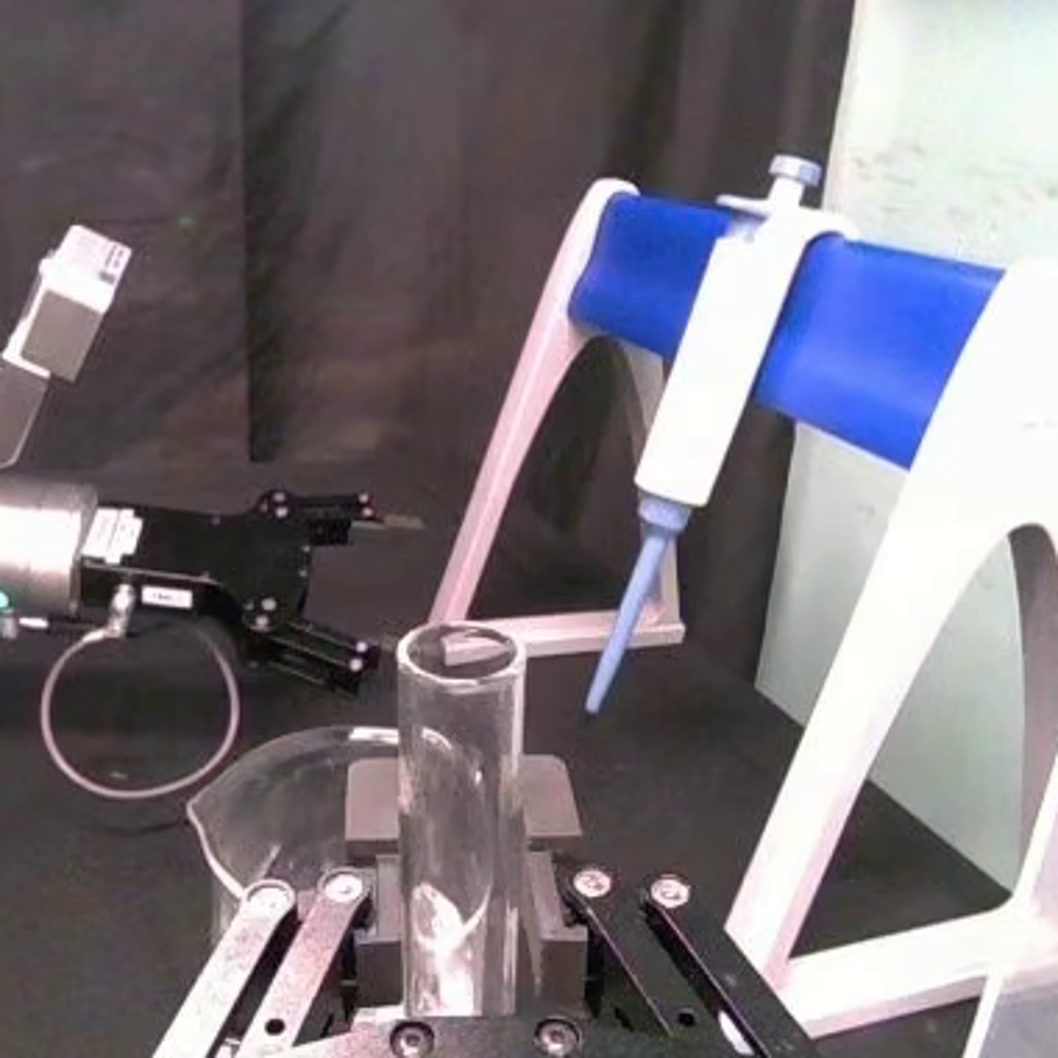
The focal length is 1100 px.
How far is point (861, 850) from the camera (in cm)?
49.9
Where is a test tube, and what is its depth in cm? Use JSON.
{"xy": [446, 961], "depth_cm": 16.3}
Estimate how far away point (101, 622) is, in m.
0.486
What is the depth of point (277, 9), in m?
0.839
